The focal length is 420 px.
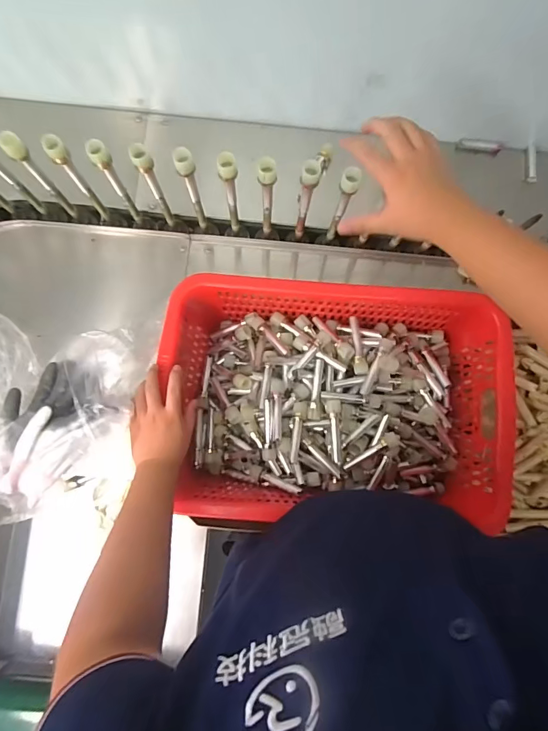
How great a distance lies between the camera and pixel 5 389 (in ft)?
2.02

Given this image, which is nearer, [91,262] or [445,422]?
[445,422]

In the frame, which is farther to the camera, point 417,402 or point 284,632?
point 417,402

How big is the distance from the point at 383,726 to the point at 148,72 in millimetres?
875

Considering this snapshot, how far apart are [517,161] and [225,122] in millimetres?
497

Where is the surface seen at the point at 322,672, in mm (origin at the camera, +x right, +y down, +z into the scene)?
(24, 153, 207)

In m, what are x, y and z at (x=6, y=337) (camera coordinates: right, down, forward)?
(-0.402, -0.041, 0.626)

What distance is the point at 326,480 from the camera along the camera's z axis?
68.7cm

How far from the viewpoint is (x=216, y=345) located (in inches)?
30.76

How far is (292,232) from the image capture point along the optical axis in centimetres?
67.4

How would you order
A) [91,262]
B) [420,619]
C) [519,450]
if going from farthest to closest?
1. [91,262]
2. [519,450]
3. [420,619]

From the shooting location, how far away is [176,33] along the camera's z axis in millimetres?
714

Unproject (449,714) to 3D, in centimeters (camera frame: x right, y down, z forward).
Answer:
(7.2, 14.3, 17.0)

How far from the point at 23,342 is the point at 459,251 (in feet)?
2.06

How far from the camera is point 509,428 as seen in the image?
0.60 metres

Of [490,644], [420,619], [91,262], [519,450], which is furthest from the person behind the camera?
[91,262]

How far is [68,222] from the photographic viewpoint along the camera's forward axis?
2.286ft

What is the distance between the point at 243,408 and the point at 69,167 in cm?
41.8

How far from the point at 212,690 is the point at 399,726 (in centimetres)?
10.6

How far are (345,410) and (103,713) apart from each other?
1.580 feet

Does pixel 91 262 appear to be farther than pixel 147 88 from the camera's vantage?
Yes

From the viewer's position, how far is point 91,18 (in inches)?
26.05

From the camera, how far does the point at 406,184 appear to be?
0.43 metres
